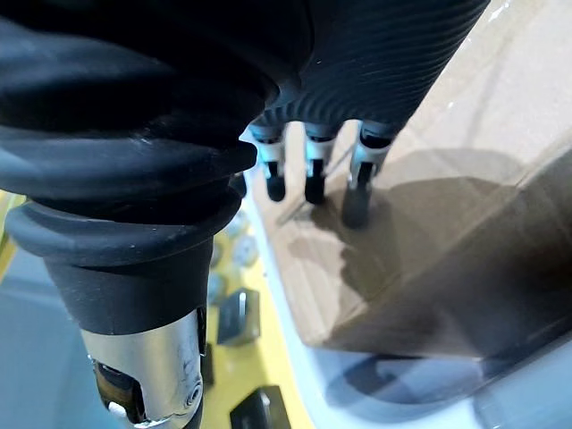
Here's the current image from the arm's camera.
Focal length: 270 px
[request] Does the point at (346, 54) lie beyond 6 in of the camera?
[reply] no
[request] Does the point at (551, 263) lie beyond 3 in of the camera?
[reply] yes
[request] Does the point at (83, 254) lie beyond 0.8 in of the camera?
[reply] yes
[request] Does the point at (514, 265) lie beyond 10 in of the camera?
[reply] no
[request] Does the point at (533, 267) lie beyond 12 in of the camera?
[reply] no
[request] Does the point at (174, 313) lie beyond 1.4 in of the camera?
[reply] yes
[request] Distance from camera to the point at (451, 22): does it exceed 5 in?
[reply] no
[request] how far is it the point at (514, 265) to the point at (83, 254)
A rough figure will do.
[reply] roughly 6 in
